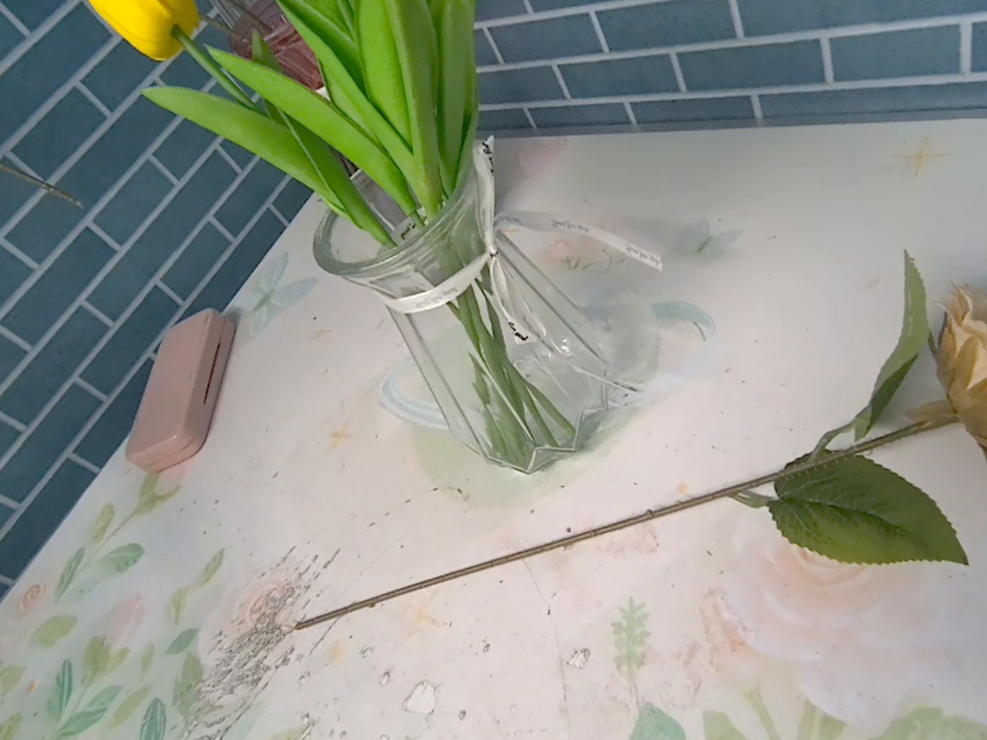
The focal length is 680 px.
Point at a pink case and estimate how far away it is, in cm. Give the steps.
Position in the image: (182, 391)
Endpoints: (155, 472), (211, 310)
Apparent size = √((211 − 155)² + (472 − 310)²) = 171 px
Physical size ≈ 15.7 cm
Distance from the camera = focal length × physical size ÷ apparent size = 680 × 15.7 ÷ 171 = 62.4 cm
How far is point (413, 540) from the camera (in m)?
0.464
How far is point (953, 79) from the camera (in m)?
0.474
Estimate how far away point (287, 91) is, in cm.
32.9
